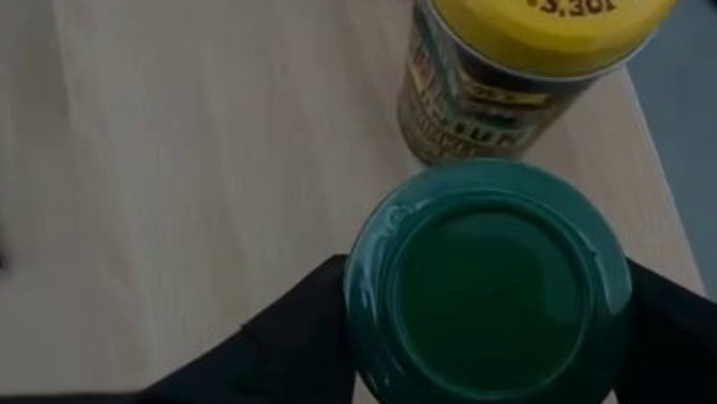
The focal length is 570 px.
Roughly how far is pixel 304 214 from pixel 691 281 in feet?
0.428

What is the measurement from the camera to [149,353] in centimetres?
18.6

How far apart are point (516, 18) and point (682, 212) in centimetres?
118.9

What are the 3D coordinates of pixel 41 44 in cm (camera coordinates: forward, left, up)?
(36.0, 18.6, 9.4)

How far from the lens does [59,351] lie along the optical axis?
332mm

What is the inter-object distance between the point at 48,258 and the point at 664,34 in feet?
3.994

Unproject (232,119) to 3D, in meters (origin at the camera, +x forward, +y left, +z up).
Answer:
(0.195, 0.041, 0.027)

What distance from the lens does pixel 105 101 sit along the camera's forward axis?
198mm

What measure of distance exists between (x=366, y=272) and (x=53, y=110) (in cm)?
32.8

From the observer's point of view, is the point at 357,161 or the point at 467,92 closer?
the point at 467,92

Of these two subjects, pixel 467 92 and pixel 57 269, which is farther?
pixel 57 269

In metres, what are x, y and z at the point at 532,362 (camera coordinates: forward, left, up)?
(0.078, -0.024, -0.022)

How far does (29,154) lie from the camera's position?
350 mm

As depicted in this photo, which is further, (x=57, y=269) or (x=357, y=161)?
(x=57, y=269)

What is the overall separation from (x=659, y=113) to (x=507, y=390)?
4.035 ft

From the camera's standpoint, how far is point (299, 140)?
0.193m

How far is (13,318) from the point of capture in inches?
13.20

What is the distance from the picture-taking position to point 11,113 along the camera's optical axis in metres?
0.354

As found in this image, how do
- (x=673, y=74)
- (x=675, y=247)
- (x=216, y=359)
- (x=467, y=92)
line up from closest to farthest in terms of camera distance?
(x=216, y=359), (x=467, y=92), (x=675, y=247), (x=673, y=74)

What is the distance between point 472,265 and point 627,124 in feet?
0.458

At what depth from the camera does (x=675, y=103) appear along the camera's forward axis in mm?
1128

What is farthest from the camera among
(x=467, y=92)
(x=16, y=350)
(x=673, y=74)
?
(x=673, y=74)

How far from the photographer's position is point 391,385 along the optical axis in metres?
0.081
